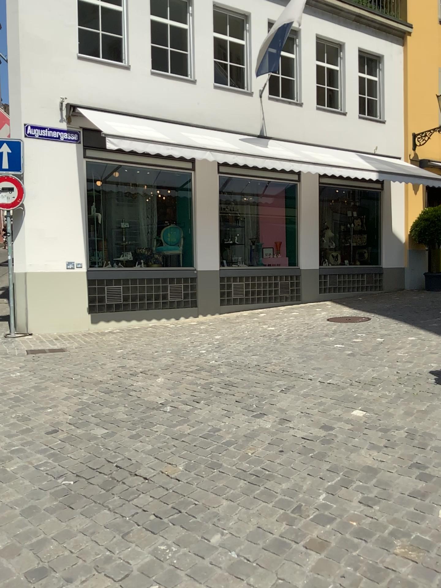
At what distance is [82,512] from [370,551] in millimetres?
1392

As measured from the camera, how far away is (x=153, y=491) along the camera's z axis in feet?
8.76

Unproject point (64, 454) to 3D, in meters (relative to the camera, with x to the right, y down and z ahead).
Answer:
(-1.02, 1.06, 3.18)

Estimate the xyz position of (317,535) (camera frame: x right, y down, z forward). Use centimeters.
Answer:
(44, 112, 226)

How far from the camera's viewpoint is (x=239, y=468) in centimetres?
294

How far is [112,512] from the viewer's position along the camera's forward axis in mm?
2469

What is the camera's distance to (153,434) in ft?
11.5

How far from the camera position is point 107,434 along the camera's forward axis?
139 inches

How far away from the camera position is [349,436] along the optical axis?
11.2 ft

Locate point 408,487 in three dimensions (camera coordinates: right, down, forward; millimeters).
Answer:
(1034, 1074, 2697)

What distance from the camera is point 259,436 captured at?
3.42 m

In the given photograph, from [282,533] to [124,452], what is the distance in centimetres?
130

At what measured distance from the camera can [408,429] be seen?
353 cm

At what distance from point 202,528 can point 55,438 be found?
1.57 meters

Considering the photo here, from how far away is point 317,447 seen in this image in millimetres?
3219
